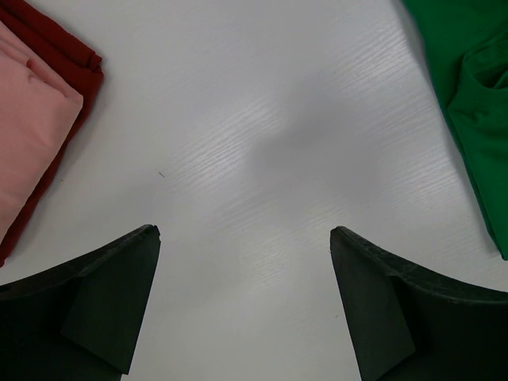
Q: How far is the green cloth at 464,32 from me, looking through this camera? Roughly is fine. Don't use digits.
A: Two hundred thirty-eight millimetres
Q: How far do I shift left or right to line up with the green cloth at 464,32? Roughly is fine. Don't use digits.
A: Right one hundred sixty-eight millimetres
